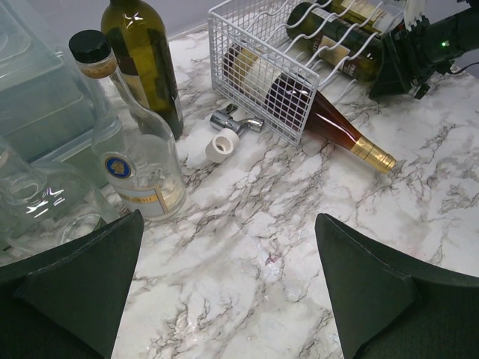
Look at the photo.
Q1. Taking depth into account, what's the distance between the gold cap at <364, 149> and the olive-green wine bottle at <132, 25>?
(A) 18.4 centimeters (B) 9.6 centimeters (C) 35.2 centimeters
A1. C

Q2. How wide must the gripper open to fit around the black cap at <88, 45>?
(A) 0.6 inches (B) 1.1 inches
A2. B

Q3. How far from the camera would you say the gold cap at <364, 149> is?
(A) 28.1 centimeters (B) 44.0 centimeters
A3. B

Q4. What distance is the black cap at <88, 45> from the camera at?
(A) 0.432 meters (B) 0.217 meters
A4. B

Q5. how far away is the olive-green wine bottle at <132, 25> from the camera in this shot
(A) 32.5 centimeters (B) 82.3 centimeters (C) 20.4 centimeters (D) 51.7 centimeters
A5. A

